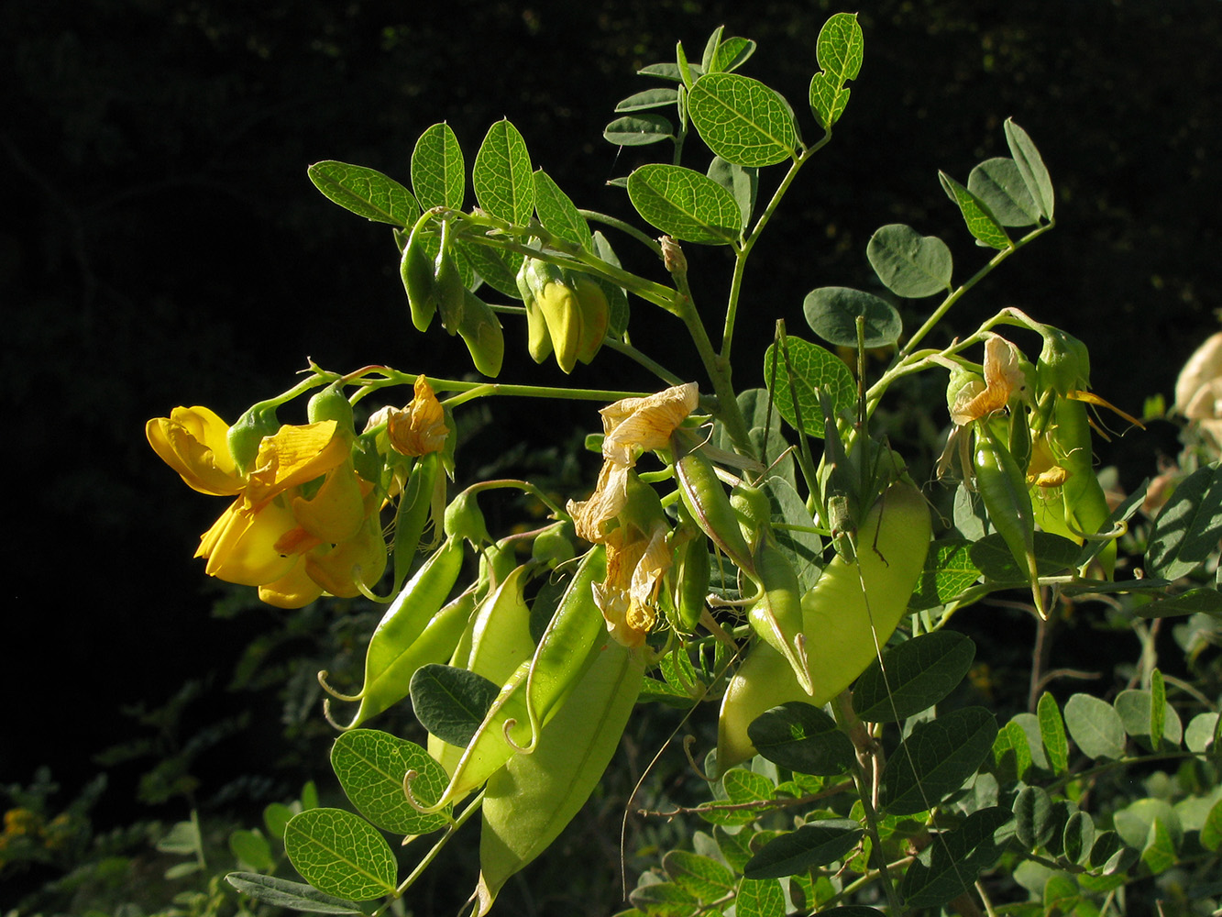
<question>How far back from the lens is the green seed pod located at column 835, row 620? Measure in millimetres. A rough figure will do.</question>
<answer>about 221 mm</answer>
<question>Quick check: how far is the spot at pixel column 362, row 566 from the green leaf located at column 804, row 849? Measure in millimetres. A rough figure will do.</question>
<answer>about 80 mm</answer>
<question>Give me the range from the camera to the green leaf located at column 804, row 849. Measure in millimetres. A rough figure will do.</question>
<answer>about 236 mm</answer>
<question>Roughly how far is the sunlit leaf located at column 385, row 777 from the bright yellow bloom located at column 280, row 508 in the actual scene? Measure in millimetres. A rough figure will do.</question>
<answer>about 46 mm</answer>
